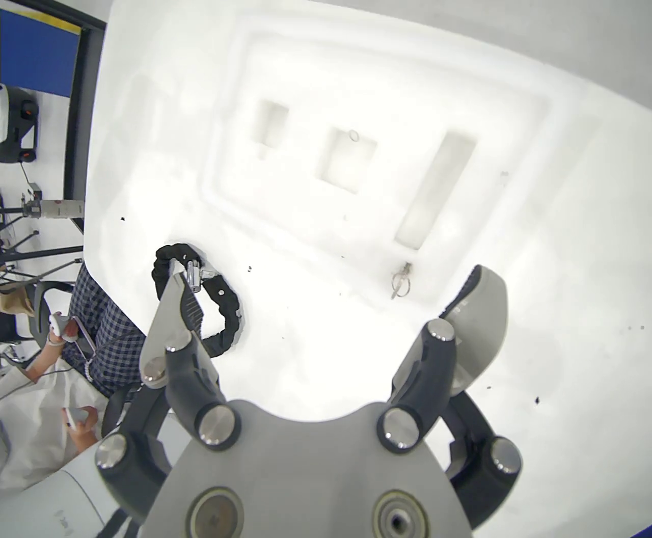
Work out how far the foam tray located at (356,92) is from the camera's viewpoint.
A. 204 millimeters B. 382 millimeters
A.
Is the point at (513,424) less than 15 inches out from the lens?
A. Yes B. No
A.
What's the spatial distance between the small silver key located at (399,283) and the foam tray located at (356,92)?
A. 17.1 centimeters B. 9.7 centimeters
A.
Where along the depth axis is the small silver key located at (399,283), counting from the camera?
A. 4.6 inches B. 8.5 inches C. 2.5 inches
B.
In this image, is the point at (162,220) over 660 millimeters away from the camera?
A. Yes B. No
B.
